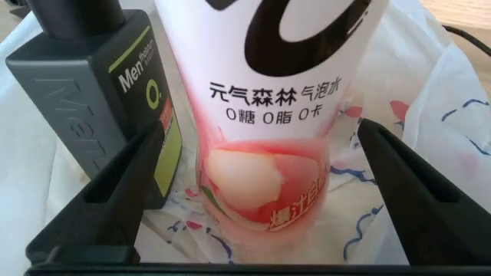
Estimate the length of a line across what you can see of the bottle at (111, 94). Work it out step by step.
Actual size ≈ 6.0 cm
Edges: (41, 113), (165, 81)
Apparent size = √((165 − 41)² + (113 − 81)²) = 128 px
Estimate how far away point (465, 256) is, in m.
0.063
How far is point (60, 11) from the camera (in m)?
0.093
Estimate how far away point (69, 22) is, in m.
0.095
